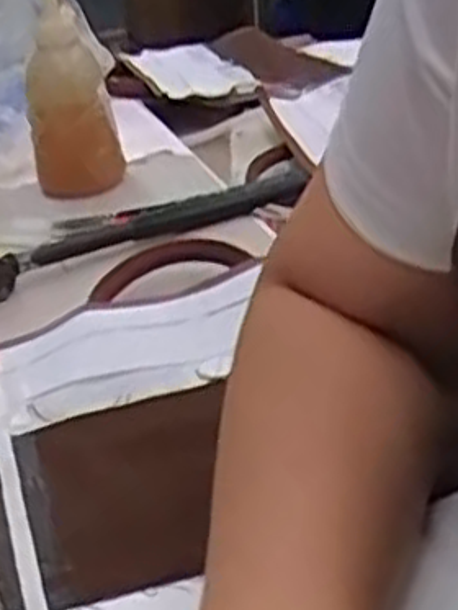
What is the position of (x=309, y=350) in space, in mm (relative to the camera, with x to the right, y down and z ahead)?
(29, 17, 367)

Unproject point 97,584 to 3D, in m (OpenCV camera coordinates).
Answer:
(-0.050, 0.107, 0.383)

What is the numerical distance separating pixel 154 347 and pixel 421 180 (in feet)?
0.796

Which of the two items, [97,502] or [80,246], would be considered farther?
[80,246]

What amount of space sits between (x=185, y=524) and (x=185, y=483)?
0.028m

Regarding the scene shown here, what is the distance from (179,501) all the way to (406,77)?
19.1cm

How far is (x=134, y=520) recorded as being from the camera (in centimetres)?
41.1

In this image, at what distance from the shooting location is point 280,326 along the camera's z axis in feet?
1.268

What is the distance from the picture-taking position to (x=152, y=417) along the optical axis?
1.574 feet

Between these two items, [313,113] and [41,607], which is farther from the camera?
[313,113]

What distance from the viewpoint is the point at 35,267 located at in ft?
2.103

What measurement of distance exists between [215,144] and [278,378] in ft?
1.811

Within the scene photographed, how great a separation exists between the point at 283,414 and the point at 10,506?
0.140 metres

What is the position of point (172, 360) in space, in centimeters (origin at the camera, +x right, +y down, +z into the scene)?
(-2.9, 2.8, 52.2)

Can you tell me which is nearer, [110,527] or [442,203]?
[442,203]

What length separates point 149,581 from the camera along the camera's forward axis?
0.384 meters

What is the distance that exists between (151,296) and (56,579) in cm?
22.6

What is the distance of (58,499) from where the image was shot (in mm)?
435

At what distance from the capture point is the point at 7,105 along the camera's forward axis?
0.876 meters

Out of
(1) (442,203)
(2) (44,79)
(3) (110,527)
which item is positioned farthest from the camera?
(2) (44,79)

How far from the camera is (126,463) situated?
1.475ft

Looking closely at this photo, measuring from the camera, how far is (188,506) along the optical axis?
0.413 metres

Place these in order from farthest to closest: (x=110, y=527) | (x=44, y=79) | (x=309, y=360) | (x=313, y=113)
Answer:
(x=313, y=113) > (x=44, y=79) > (x=110, y=527) > (x=309, y=360)
